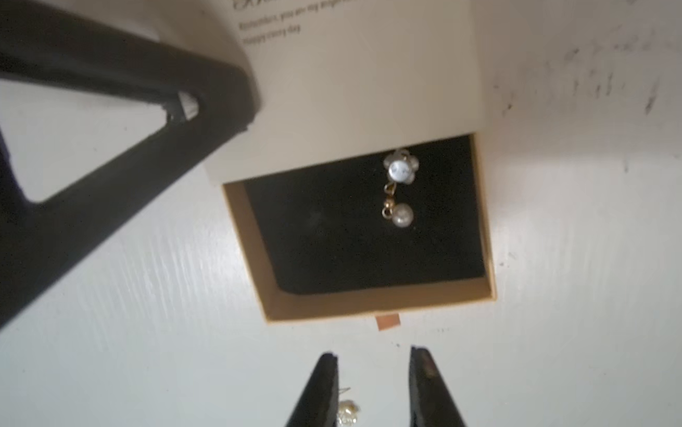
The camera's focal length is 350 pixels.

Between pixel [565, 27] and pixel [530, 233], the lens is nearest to pixel [565, 27].
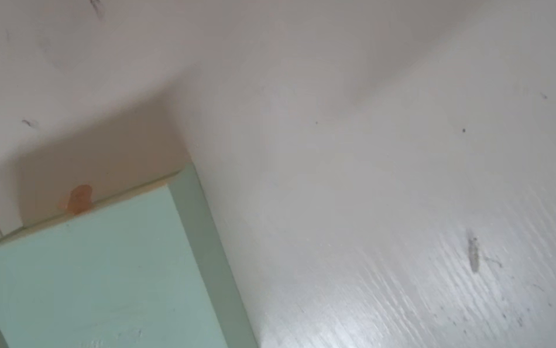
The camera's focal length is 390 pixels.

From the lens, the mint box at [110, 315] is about 14 cm away.
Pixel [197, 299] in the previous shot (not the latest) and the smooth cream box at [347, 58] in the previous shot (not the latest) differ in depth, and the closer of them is the smooth cream box at [347, 58] in the previous shot (not the latest).
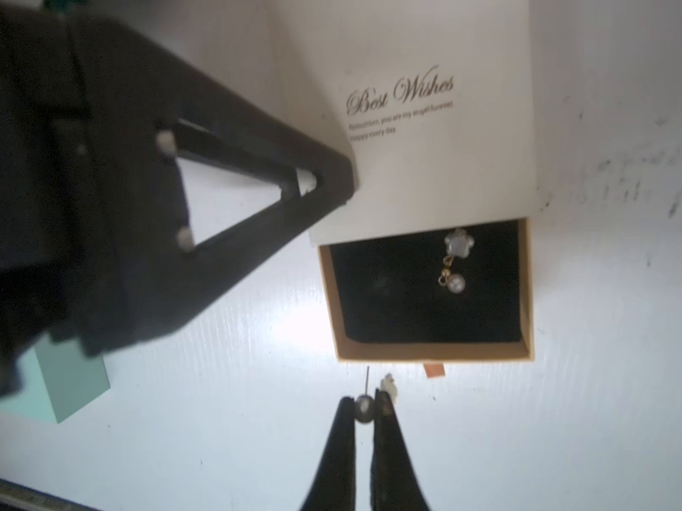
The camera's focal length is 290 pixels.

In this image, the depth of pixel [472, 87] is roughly 10 cm.
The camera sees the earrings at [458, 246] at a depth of 13 cm.
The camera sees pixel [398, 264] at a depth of 14 cm.
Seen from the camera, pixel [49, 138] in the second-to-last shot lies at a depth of 16 cm.
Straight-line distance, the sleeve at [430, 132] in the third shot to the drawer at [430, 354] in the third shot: 9 cm.
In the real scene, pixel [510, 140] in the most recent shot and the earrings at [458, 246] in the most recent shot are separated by 5 cm, point to point.
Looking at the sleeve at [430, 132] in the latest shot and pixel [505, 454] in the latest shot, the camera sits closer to the sleeve at [430, 132] in the latest shot.
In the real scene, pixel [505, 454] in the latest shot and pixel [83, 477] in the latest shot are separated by 35 cm, point to point.
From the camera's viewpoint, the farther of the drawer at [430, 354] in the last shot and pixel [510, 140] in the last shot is the drawer at [430, 354] in the last shot.
